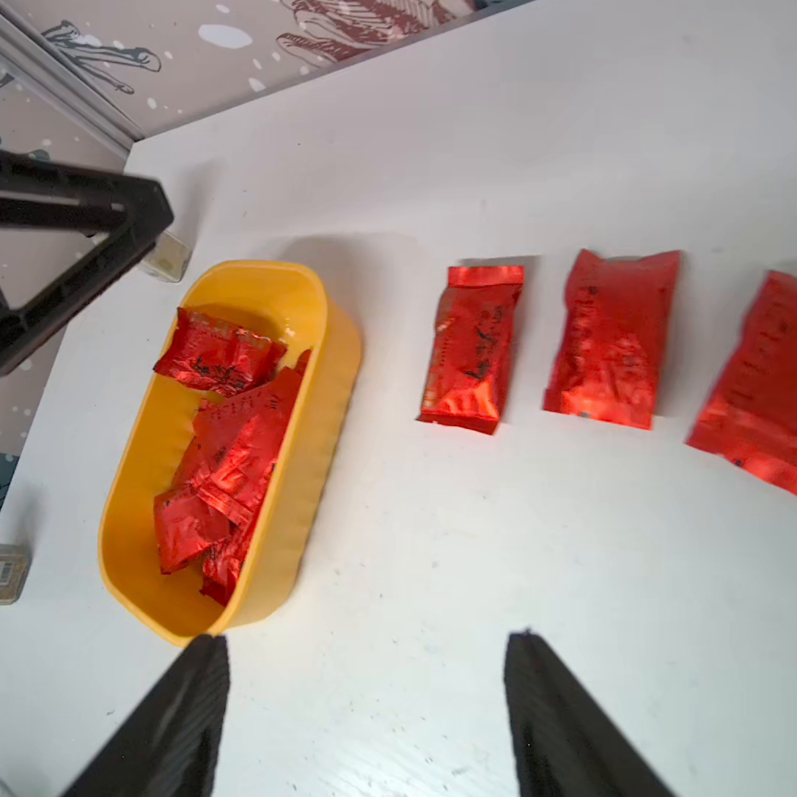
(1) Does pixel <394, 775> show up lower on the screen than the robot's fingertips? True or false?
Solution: True
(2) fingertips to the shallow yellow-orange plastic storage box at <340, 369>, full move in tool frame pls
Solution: 1.6 cm to the left, 6.1 cm down, 24.6 cm forward
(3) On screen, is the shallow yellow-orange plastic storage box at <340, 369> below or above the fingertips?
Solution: Above
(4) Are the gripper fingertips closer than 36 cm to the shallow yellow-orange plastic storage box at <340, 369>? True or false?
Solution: True
